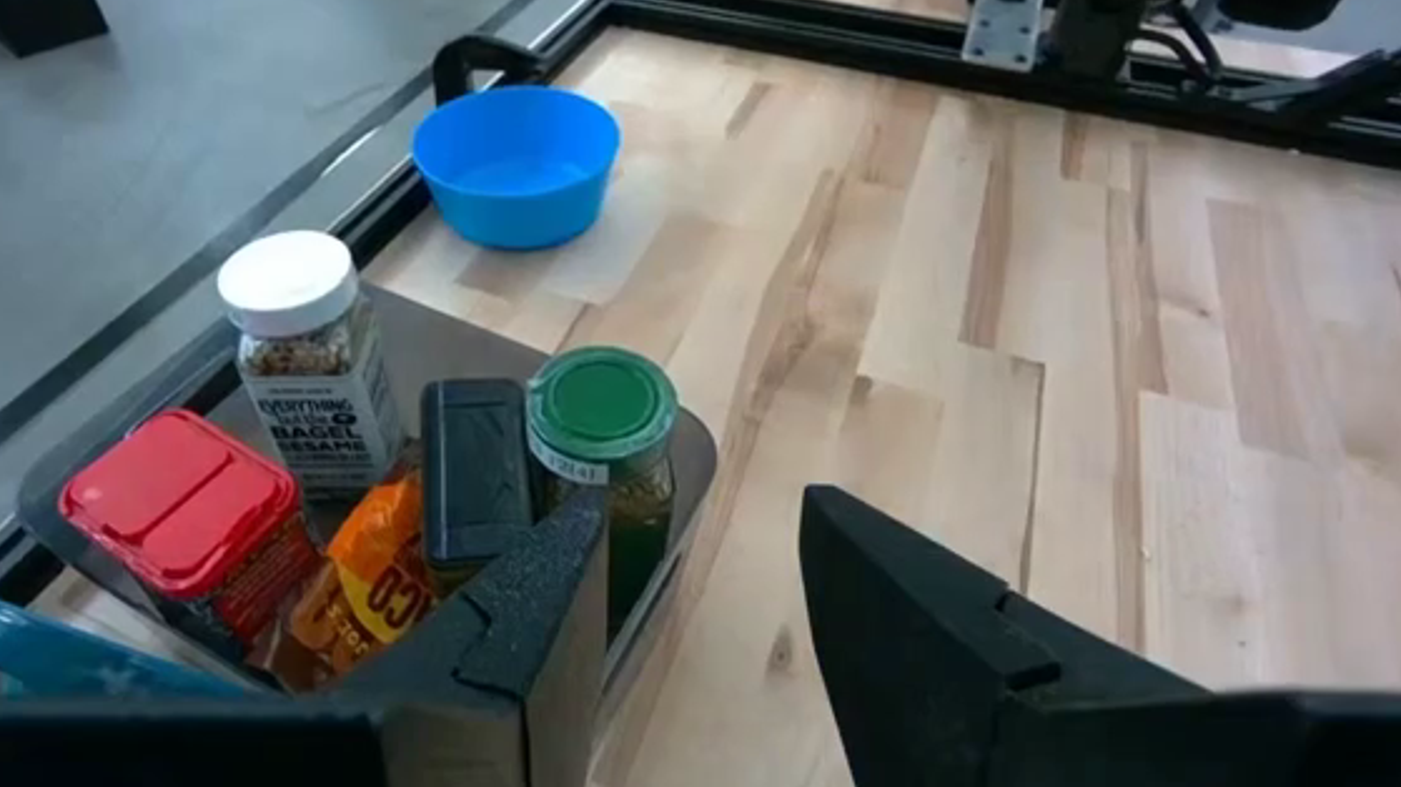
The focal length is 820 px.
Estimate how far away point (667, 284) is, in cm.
44.8
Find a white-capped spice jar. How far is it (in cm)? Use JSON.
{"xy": [309, 362], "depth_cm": 28.5}
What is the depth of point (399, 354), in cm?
32.1
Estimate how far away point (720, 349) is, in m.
0.413
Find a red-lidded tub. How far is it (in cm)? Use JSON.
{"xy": [181, 500], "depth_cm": 24.6}
